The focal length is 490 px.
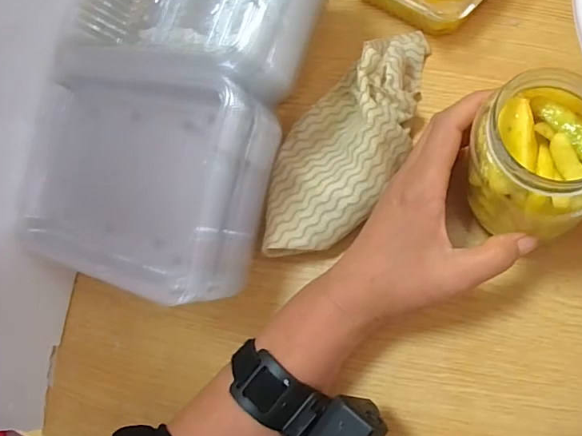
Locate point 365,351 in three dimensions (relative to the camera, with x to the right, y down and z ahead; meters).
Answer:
(0.048, 0.089, 0.319)

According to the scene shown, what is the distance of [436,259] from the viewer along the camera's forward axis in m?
0.258

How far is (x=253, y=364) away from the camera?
284mm

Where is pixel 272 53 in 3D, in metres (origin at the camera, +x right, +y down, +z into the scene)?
(-0.016, -0.103, 0.301)

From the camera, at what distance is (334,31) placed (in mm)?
397

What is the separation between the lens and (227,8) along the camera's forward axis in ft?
1.094

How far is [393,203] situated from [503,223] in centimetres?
6.6

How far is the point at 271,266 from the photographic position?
0.349 metres

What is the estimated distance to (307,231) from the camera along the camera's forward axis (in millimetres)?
328

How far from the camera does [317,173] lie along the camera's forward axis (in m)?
0.333

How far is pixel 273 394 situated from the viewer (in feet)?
0.896

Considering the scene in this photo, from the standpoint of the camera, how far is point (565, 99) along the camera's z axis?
0.238 meters

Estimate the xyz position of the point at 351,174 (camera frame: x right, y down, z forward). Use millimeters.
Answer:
(39, -28, 321)
